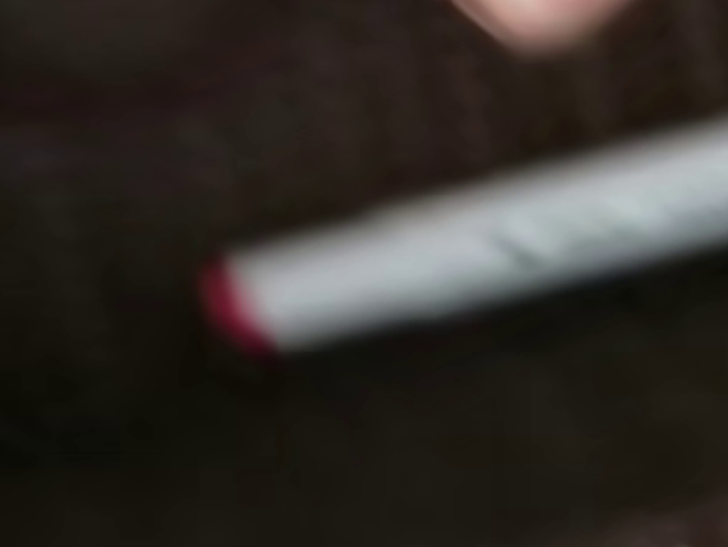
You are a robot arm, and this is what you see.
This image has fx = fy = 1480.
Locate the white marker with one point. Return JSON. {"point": [687, 199]}
